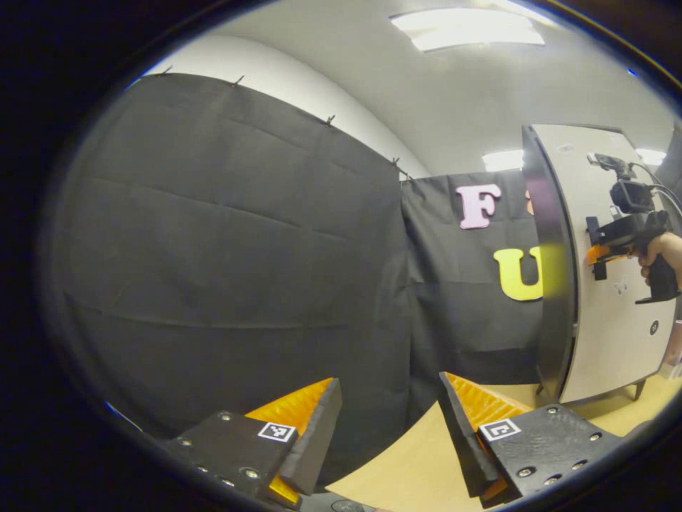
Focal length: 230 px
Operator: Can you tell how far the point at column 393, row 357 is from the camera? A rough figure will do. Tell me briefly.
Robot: 49 cm from the camera.
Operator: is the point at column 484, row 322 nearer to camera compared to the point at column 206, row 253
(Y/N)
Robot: N
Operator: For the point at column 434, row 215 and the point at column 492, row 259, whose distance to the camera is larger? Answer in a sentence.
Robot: The point at column 434, row 215 is the more distant one.
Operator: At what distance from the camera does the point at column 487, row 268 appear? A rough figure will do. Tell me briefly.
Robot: Looks like 43 cm.
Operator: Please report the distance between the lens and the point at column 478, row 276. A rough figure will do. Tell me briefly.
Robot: Roughly 44 cm from the viewpoint.
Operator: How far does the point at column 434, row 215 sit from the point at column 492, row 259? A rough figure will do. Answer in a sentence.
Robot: They're about 18 cm apart.
